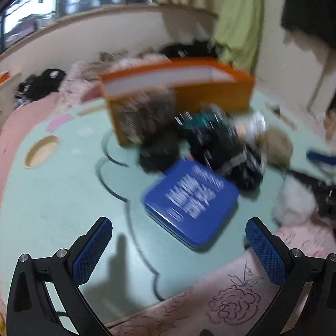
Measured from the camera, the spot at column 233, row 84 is 19.7 cm away.
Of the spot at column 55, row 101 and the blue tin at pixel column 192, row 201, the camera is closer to the blue tin at pixel column 192, row 201.
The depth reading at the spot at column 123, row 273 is 10.4 cm.
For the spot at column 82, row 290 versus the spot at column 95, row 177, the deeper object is the spot at column 95, row 177.
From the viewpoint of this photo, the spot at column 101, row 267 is 10.6 cm away.
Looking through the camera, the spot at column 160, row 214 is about 11.8 cm away.
